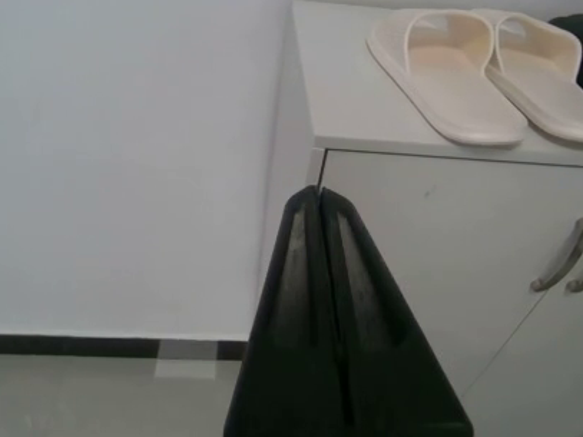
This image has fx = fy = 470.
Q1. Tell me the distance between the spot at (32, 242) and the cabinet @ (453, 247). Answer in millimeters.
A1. 547 mm or so.

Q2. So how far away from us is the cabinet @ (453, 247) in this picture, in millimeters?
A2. 336 mm.

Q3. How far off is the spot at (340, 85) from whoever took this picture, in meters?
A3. Somewhere near 0.31 m.

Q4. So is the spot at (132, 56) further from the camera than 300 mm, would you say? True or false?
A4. True.

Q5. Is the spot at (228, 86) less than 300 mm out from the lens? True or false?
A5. False.

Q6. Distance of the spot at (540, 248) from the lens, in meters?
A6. About 0.35 m.

